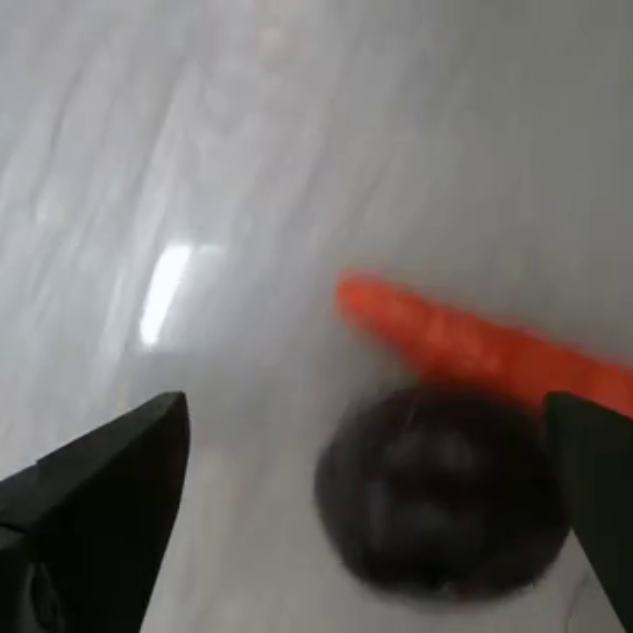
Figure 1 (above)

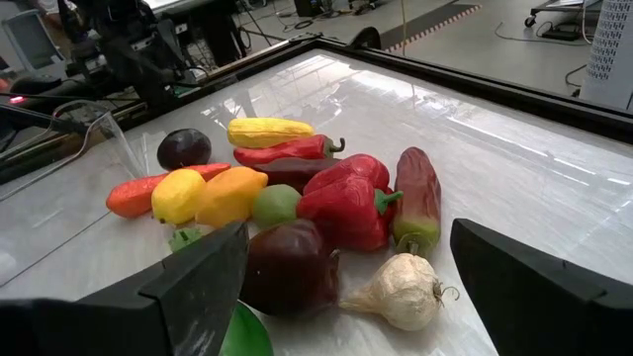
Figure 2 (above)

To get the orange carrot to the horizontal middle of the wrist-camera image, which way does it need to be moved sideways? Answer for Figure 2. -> Right
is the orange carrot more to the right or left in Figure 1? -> Right
